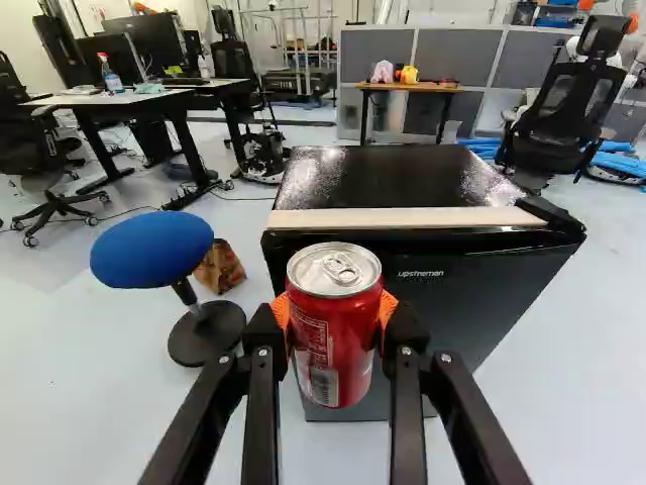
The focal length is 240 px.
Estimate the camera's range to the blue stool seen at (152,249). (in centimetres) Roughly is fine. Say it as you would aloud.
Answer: sixty-four centimetres
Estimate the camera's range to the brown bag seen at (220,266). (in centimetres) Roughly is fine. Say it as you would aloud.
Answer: one hundred eighteen centimetres
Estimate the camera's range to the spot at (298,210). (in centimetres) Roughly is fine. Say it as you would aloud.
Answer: thirty-nine centimetres
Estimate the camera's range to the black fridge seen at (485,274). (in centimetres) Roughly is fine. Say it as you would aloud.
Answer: thirty-eight centimetres
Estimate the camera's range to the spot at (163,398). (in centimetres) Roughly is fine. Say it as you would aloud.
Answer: ninety-one centimetres
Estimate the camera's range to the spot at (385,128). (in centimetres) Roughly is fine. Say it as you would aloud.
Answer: three hundred thirteen centimetres
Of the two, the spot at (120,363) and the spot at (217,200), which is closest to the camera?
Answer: the spot at (120,363)
